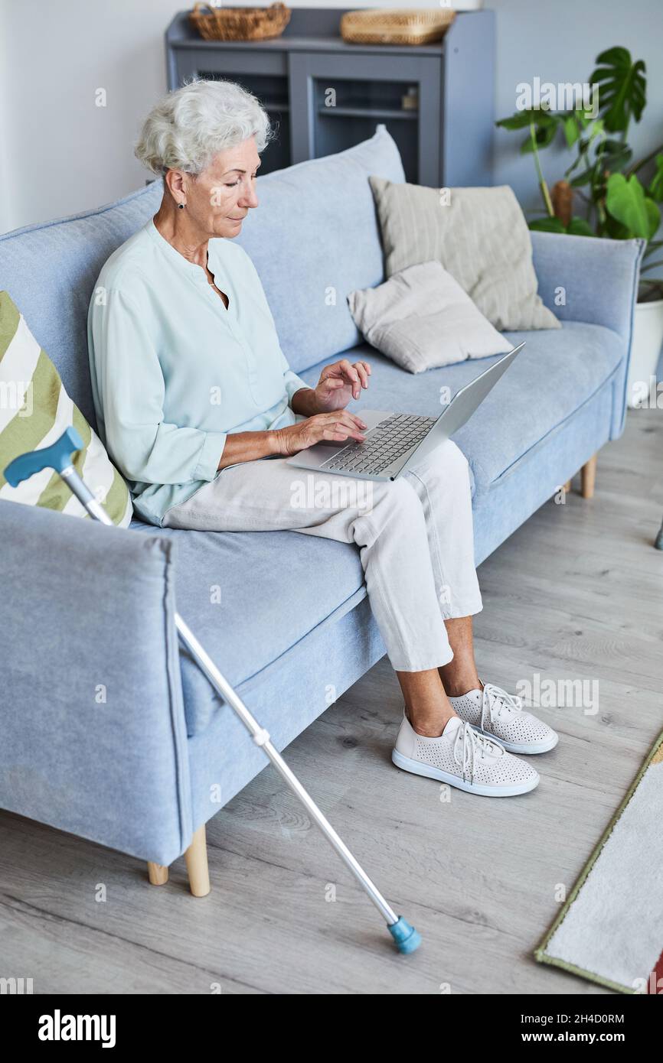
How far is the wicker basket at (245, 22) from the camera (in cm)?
405.1
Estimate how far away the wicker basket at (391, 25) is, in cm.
372.7
